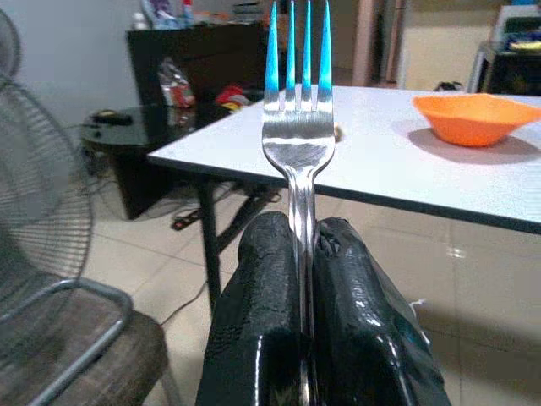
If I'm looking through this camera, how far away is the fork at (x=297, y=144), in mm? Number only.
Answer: 118
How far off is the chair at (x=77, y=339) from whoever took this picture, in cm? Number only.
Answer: 55.8
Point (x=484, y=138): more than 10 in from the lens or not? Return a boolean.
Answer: true
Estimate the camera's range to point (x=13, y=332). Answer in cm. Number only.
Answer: 56.1
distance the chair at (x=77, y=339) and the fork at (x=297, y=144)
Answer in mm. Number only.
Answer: 601
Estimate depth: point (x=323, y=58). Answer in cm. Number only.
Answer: 13.9
